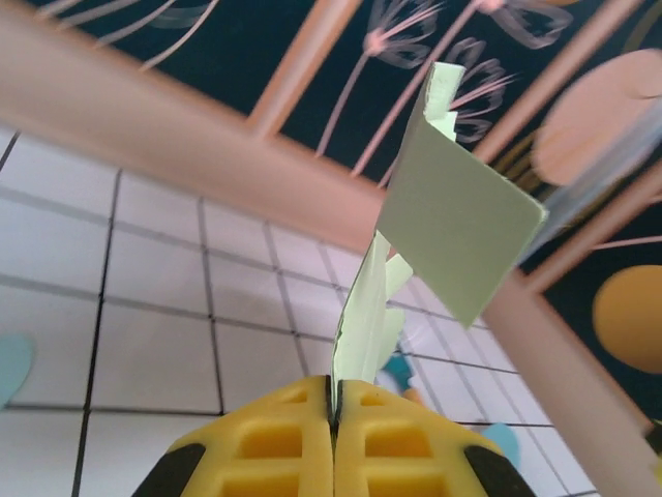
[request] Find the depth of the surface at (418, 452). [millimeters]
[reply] About 70 millimeters.
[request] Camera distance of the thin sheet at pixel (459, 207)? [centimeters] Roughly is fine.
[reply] The thin sheet at pixel (459, 207) sits about 10 centimeters away.
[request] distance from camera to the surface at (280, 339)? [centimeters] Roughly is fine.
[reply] That's 44 centimeters.
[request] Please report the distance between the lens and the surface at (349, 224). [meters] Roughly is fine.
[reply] The surface at (349, 224) sits about 0.69 meters away.
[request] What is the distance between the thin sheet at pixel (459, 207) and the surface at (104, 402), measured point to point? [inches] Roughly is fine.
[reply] They're about 11 inches apart.
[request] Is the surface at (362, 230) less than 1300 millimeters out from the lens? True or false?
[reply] true
